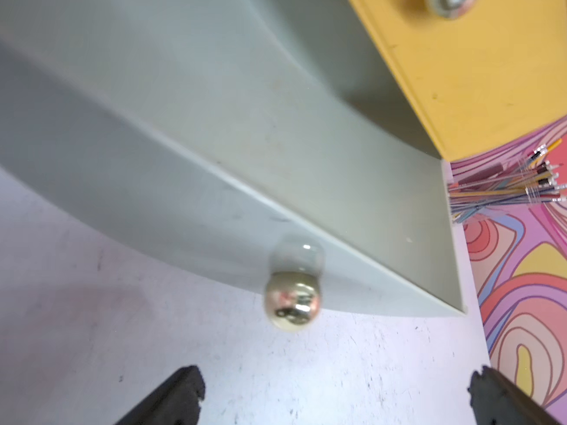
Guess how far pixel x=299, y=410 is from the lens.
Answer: 17.1 cm
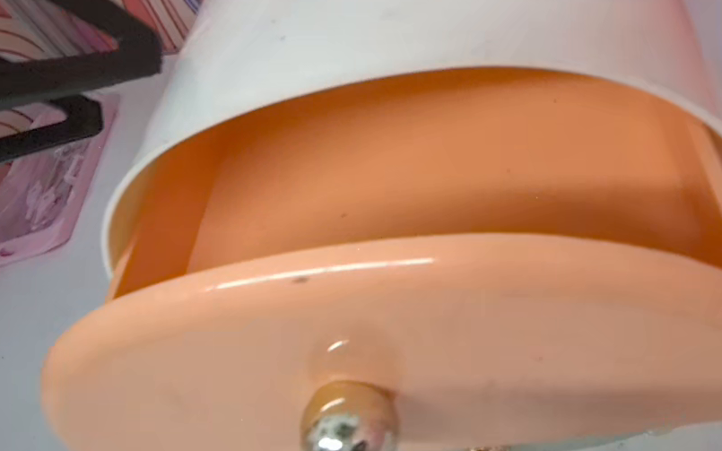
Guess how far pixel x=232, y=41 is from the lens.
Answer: 18.4 cm
